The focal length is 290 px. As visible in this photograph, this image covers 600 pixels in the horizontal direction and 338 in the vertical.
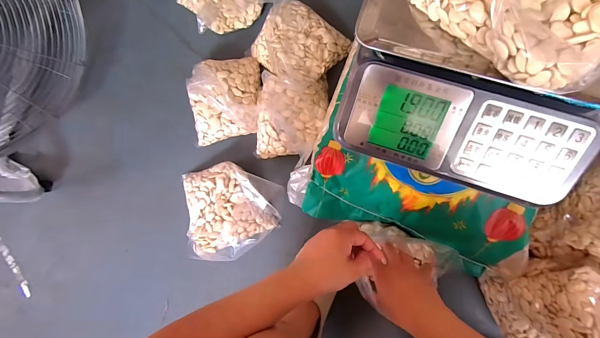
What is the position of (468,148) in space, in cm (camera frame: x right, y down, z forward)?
(22.5, -2.8, 39.4)

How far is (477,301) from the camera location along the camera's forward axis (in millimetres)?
581

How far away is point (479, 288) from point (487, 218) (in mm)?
202

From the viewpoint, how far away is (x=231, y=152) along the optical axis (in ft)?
2.162

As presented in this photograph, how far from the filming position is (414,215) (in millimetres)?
491

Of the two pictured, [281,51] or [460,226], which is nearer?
[460,226]

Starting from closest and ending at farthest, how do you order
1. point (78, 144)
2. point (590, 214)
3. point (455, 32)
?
point (455, 32)
point (590, 214)
point (78, 144)

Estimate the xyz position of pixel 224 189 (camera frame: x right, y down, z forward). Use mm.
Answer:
(-153, 42, 594)

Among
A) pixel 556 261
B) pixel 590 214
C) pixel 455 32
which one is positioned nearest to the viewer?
pixel 455 32

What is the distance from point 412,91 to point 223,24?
1.449ft

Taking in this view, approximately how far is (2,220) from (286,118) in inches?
29.51

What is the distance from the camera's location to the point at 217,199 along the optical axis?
0.595 meters

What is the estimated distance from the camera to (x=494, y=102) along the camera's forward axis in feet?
1.209

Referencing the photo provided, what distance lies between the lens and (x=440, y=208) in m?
0.465

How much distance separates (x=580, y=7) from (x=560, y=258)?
412mm

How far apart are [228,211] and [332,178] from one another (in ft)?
0.756

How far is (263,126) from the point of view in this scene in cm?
58.3

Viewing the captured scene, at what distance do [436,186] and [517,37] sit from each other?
0.746 ft

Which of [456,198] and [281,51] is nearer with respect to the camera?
[456,198]

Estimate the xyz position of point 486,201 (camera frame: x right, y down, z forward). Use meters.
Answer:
(0.282, 0.050, 0.445)

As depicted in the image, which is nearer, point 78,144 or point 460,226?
point 460,226

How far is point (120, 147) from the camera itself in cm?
71.0

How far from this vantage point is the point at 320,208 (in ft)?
1.847
